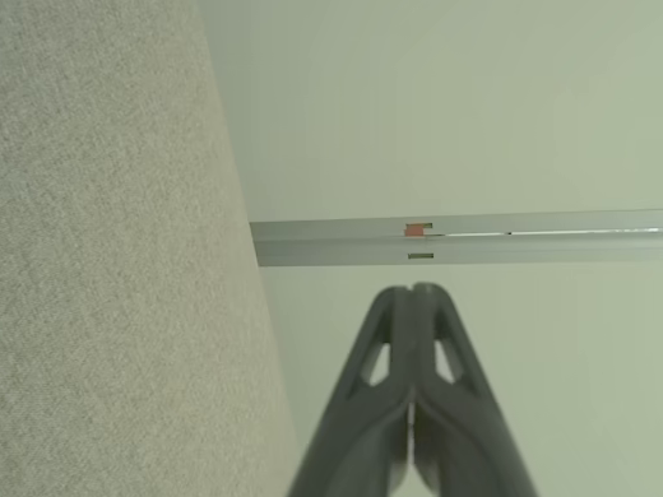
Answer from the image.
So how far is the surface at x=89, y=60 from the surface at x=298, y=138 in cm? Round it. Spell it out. fifty-one centimetres
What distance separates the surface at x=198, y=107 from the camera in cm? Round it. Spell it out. thirty-nine centimetres
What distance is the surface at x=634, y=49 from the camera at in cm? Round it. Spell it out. sixty-six centimetres
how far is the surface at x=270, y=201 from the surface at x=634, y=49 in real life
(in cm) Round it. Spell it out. forty-seven centimetres
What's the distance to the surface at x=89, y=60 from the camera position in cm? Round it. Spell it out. twenty-seven centimetres
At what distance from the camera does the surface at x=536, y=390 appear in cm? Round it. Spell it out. eighty-nine centimetres
